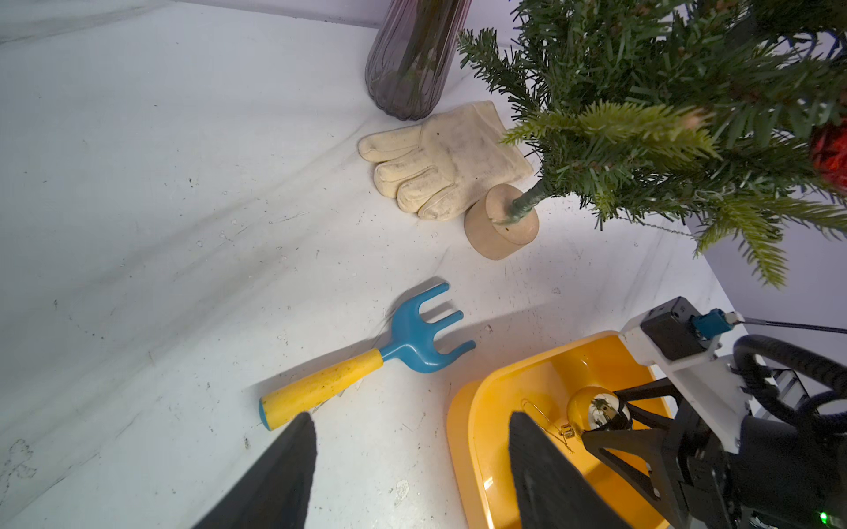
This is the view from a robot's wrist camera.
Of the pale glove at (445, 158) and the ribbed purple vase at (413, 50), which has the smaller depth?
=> It looks like the ribbed purple vase is nearer.
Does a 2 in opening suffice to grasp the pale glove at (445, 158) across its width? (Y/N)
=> N
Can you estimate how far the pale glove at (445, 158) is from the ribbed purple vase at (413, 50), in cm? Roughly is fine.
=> Straight line: 12 cm.
